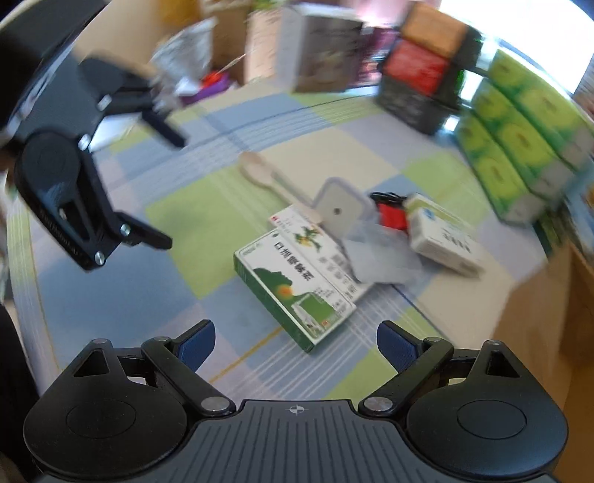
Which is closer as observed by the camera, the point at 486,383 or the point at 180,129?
the point at 486,383

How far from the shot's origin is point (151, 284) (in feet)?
0.832

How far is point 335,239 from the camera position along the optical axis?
301mm

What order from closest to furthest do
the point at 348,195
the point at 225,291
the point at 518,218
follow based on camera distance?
the point at 225,291, the point at 348,195, the point at 518,218

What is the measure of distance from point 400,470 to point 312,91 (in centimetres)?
60.0

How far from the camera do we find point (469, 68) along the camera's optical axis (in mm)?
334

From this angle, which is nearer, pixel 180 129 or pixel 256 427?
pixel 256 427

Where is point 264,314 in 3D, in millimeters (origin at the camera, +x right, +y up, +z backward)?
(-30, -53, -258)

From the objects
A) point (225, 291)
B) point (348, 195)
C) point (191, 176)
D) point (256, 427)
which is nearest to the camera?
point (256, 427)

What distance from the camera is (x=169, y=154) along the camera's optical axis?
1.171ft

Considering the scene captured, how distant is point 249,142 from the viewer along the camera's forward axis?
39.0cm

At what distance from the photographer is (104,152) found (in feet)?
1.131

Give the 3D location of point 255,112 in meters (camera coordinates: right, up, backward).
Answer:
(-0.072, 0.255, -0.438)

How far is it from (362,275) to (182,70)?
114.6 cm

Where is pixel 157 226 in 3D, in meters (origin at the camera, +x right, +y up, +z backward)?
(-0.159, 0.035, -0.290)

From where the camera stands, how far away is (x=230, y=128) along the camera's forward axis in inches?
15.96

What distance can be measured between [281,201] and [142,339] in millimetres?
222

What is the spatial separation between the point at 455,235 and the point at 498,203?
7.51 inches

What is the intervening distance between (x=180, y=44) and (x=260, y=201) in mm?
1001

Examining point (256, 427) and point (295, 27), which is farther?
point (295, 27)

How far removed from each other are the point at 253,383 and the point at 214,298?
8.9cm

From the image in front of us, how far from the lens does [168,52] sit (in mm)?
807

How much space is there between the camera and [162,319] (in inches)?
9.33
